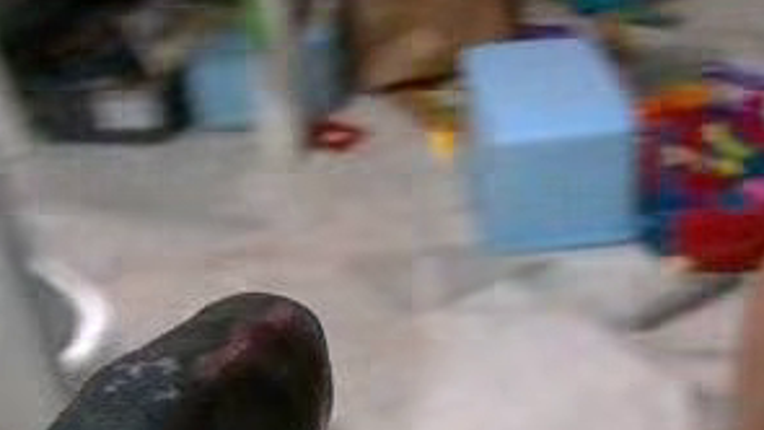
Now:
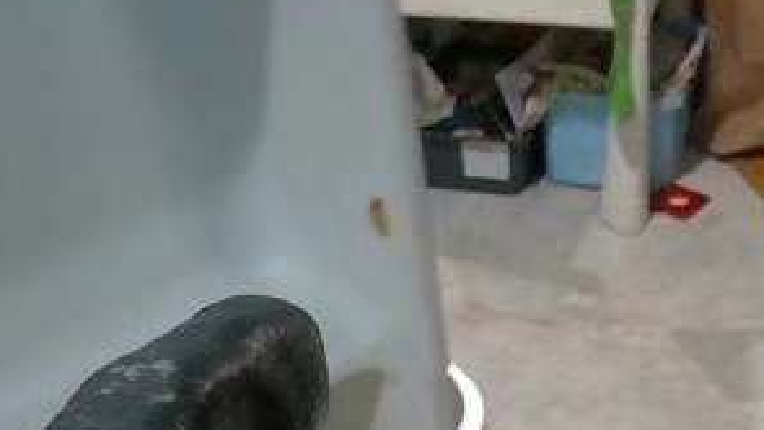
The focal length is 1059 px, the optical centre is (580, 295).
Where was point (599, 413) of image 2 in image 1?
hidden
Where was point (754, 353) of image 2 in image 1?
[419, 271]
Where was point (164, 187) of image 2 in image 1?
out of view
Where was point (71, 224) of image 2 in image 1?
out of view
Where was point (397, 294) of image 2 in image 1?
out of view
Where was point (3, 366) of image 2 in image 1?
out of view
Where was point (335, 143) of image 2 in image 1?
out of view
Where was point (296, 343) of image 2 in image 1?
on the gripper
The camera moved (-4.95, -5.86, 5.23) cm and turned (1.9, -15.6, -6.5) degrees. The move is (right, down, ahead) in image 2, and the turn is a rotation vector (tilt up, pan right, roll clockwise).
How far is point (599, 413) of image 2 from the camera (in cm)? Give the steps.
In image 1: hidden, so can't triangulate
Depth by eye ~ 123.0 cm
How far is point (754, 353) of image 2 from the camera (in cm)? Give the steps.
In image 1: (419, 271)
Lens distortion: small
Without the rotation = (419, 271) rotated by (-1.9, 15.6, 6.5) degrees = (710, 305)
Shift in y = 305 - 353 = -48 px
Pixels from centre = 305 - 295 = 10 px
Depth = (focal length * move down - pixels from centre * move ahead) / shift = (1059 * (-5.86) - 10 * 5.23) / (-48) = (-6205.74 - 52.3) / (-48) = -6258.04 / (-48) = 130.4 cm
